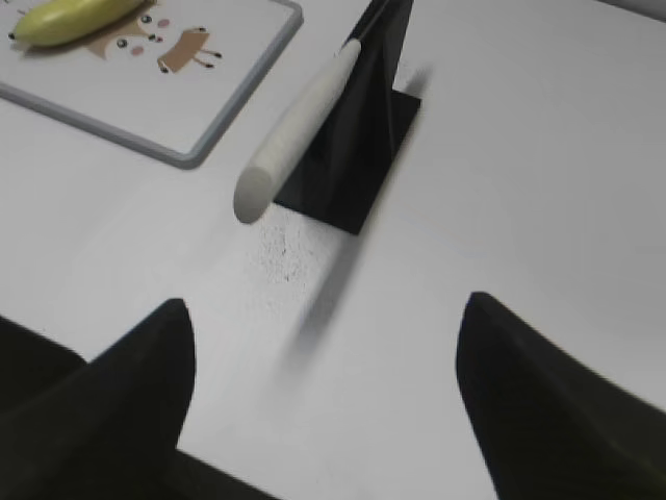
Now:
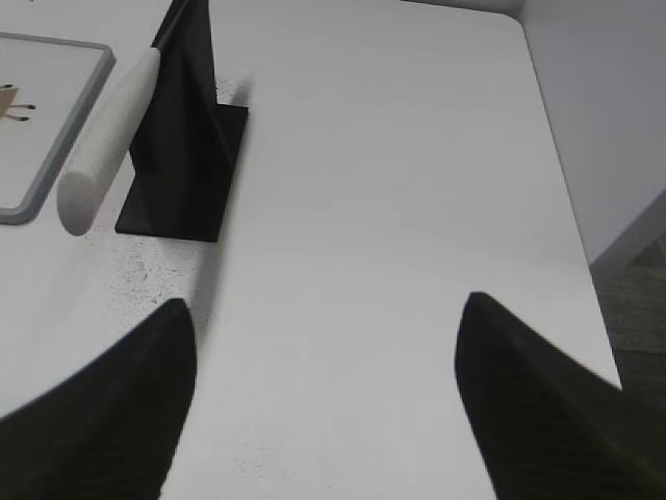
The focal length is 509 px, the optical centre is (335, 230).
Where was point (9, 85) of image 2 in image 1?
[203, 29]
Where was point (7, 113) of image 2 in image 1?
[196, 56]
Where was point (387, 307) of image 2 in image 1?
hidden
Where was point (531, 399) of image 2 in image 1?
on the gripper
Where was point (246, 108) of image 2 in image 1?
[419, 100]
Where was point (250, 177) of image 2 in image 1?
[405, 175]
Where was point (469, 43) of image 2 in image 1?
out of view
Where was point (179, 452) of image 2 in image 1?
[278, 435]
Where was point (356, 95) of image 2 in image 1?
[540, 108]
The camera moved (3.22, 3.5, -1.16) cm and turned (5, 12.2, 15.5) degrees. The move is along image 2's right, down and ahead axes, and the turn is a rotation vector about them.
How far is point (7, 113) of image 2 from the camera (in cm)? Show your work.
Same point in image 1: (196, 56)
Lens distortion: small
Without the rotation = (196, 56) rotated by (-5, -12.2, -15.5) degrees = (36, 151)
Shift in y = 151 - 113 = 38 px
Pixels from centre = 151 - 230 = -79 px
Depth = (focal length * move down - pixels from centre * move ahead) / shift = (509 * 3.5 - (-79) * (-1.16)) / 38 = (1781.5 - 91.64) / 38 = 1689.86 / 38 = 44.5 cm
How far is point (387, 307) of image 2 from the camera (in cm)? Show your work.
Same point in image 1: hidden, so can't triangulate
Estimated depth ~ 38.0 cm
